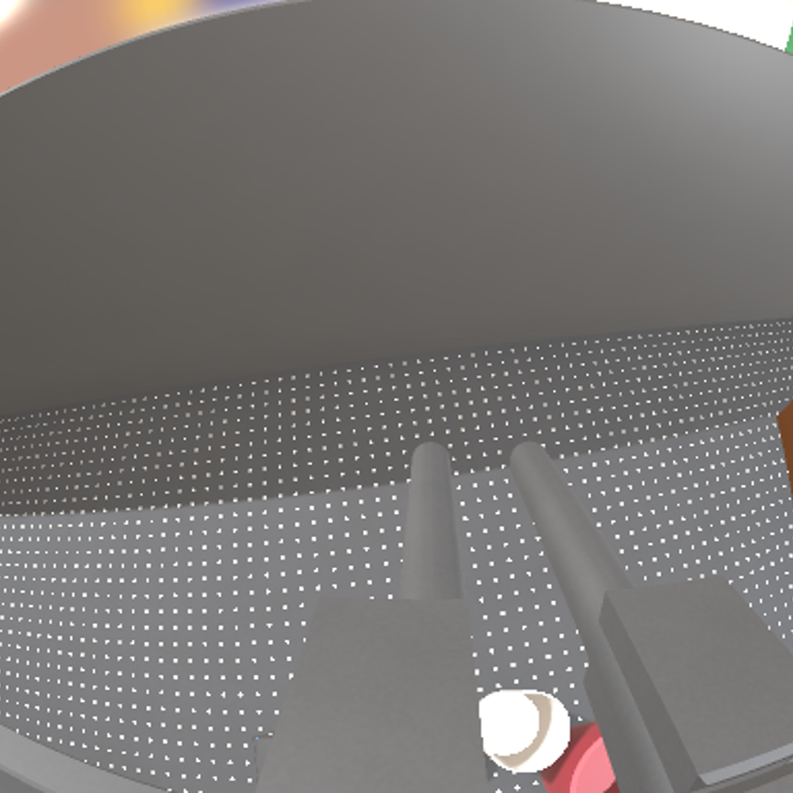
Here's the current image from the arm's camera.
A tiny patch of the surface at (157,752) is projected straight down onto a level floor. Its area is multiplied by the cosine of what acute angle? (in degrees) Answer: 0°
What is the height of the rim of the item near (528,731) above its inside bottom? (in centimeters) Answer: 9.0 cm
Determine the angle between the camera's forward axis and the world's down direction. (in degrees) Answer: 34°
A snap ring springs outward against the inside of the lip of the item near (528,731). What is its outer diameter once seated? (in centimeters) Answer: 5.8 cm
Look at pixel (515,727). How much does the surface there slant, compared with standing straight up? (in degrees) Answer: 90°
